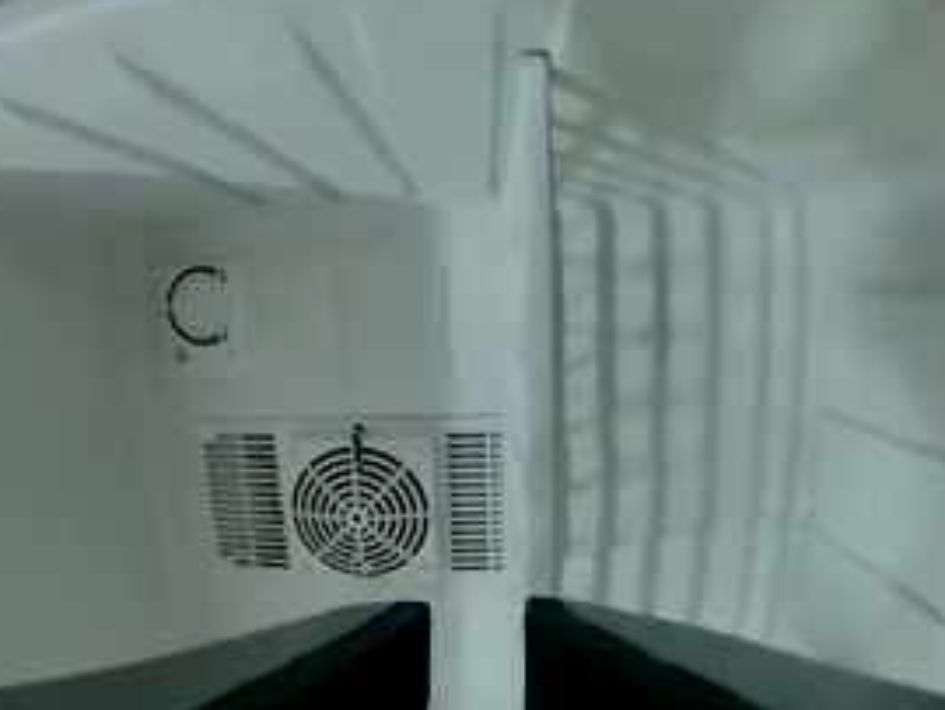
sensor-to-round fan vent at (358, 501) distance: 291 millimeters.
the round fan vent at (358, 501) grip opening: 84 millimeters.
